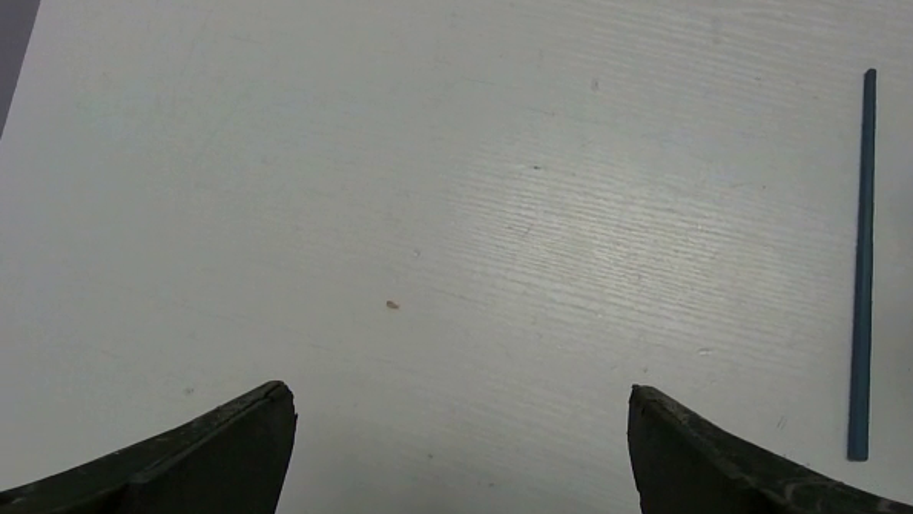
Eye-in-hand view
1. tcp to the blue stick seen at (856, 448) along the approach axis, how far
approx. 5.3cm
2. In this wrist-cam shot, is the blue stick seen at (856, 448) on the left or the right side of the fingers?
right
